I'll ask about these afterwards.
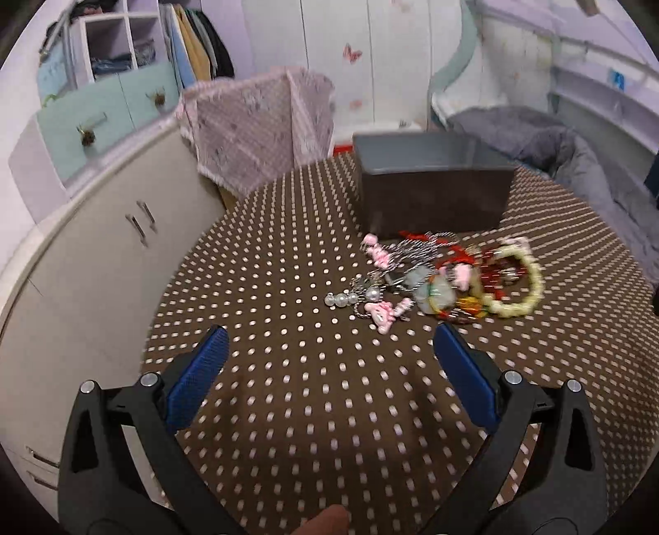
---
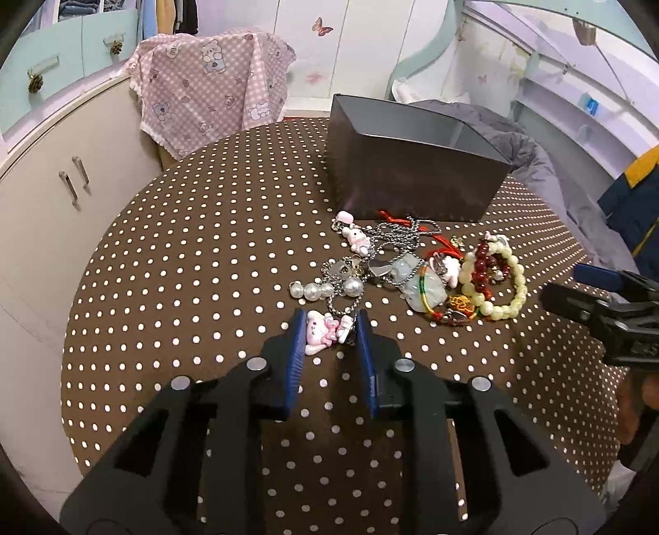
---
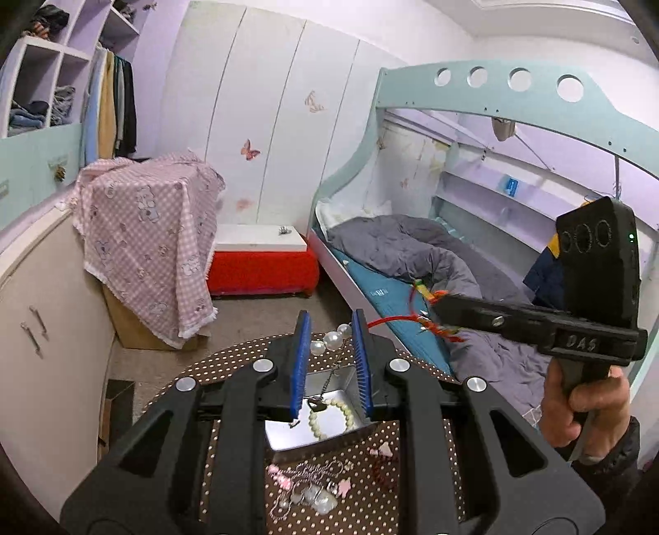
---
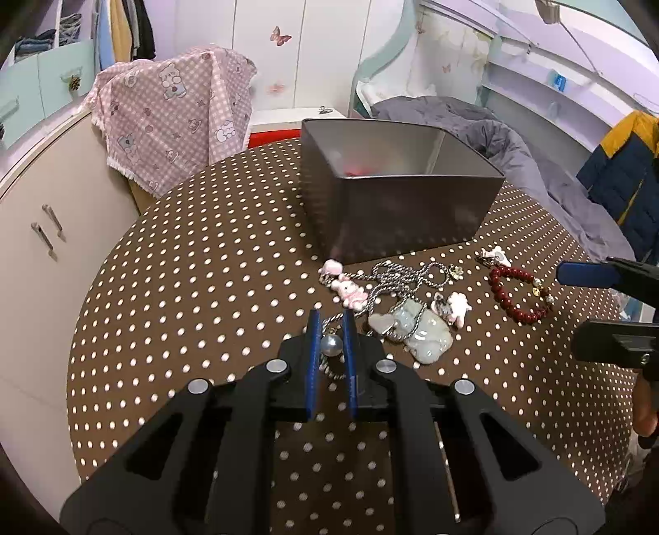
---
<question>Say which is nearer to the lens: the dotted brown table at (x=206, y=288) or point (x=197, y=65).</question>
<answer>dotted brown table at (x=206, y=288)</answer>
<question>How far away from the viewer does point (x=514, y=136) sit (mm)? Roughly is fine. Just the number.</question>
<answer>758</answer>
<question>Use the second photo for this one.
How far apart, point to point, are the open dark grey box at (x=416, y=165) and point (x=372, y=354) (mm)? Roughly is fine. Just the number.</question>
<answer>127</answer>
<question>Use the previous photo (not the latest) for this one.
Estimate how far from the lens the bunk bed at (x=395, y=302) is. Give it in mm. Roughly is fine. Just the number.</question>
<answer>1132</answer>
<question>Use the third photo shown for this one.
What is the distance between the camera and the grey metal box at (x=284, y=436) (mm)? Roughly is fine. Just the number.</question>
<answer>260</answer>
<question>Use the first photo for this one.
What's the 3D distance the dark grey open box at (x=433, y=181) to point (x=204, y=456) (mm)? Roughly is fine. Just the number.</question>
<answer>249</answer>
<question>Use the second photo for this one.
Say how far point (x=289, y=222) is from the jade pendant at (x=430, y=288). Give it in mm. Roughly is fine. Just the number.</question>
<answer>104</answer>
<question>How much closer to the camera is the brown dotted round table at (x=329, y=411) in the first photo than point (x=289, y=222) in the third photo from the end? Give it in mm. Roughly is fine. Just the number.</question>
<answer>52</answer>
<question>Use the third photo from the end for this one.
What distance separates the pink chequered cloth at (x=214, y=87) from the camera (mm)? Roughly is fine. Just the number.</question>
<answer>678</answer>
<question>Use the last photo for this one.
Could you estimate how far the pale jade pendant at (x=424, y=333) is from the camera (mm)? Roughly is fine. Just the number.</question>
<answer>133</answer>
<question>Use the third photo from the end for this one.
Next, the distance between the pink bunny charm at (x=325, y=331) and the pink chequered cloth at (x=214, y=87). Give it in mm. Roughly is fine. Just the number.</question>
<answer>926</answer>
